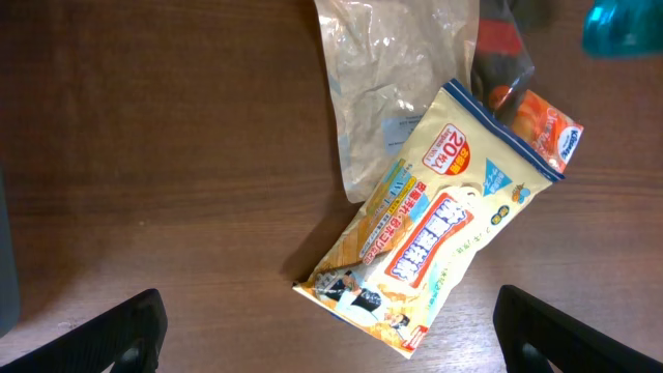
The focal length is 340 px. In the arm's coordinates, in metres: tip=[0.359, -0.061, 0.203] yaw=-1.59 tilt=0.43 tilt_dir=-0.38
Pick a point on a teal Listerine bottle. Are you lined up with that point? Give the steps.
Teal Listerine bottle: at (625, 21)
Going straight down, the gripper lands at: (292, 211)
Offset right in the image ≈ 0.249 m
Offset up in the image ≈ 0.156 m
Image right, in the arm's axes = (cos(yaw), sin(yaw)) = (cos(-1.59), sin(-1.59)) = (-0.019, -1.000)
Image up, in the arm's axes = (-sin(yaw), cos(yaw)) = (1.000, -0.019)
Move = offset right · image right + offset up · image up = 0.249 · (-0.019, -1.000) + 0.156 · (1.000, -0.019) = (0.151, -0.252) m
Goal = tip + move = (0.359, -0.061) + (0.151, -0.252) = (0.510, -0.313) m
Distance to move = √(0.151² + (-0.252)²) = 0.294 m
Lined up (within 0.02 m)? 0.294 ≥ 0.02, so no
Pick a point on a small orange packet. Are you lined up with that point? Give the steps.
Small orange packet: at (542, 125)
Going straight down, the gripper lands at: (292, 211)
Offset right in the image ≈ 0.228 m
Offset up in the image ≈ 0.082 m
Image right, in the arm's axes = (cos(yaw), sin(yaw)) = (cos(-1.59), sin(-1.59)) = (-0.019, -1.000)
Image up, in the arm's axes = (-sin(yaw), cos(yaw)) = (1.000, -0.019)
Move = offset right · image right + offset up · image up = 0.228 · (-0.019, -1.000) + 0.082 · (1.000, -0.019) = (0.078, -0.230) m
Goal = tip + move = (0.359, -0.061) + (0.078, -0.230) = (0.437, -0.291) m
Distance to move = √(0.078² + (-0.230)²) = 0.243 m
Lined up (within 0.02 m)? 0.243 ≥ 0.02, so no
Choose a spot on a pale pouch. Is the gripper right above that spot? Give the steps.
Pale pouch: at (399, 42)
Going straight down, the gripper lands at: (292, 211)
Offset right in the image ≈ 0.088 m
Offset up in the image ≈ 0.148 m
Image right, in the arm's axes = (cos(yaw), sin(yaw)) = (cos(-1.59), sin(-1.59)) = (-0.019, -1.000)
Image up, in the arm's axes = (-sin(yaw), cos(yaw)) = (1.000, -0.019)
Move = offset right · image right + offset up · image up = 0.088 · (-0.019, -1.000) + 0.148 · (1.000, -0.019) = (0.146, -0.091) m
Goal = tip + move = (0.359, -0.061) + (0.146, -0.091) = (0.505, -0.152) m
Distance to move = √(0.146² + (-0.091)²) = 0.172 m
Lined up (within 0.02 m)? 0.172 ≥ 0.02, so no
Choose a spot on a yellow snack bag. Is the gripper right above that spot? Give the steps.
Yellow snack bag: at (468, 174)
Going straight down, the gripper lands at: (292, 211)
Offset right in the image ≈ 0.140 m
Offset up in the image ≈ 0.037 m
Image right, in the arm's axes = (cos(yaw), sin(yaw)) = (cos(-1.59), sin(-1.59)) = (-0.019, -1.000)
Image up, in the arm's axes = (-sin(yaw), cos(yaw)) = (1.000, -0.019)
Move = offset right · image right + offset up · image up = 0.140 · (-0.019, -1.000) + 0.037 · (1.000, -0.019) = (0.034, -0.141) m
Goal = tip + move = (0.359, -0.061) + (0.034, -0.141) = (0.393, -0.202) m
Distance to move = √(0.034² + (-0.141)²) = 0.145 m
Lined up (within 0.02 m)? 0.145 ≥ 0.02, so no
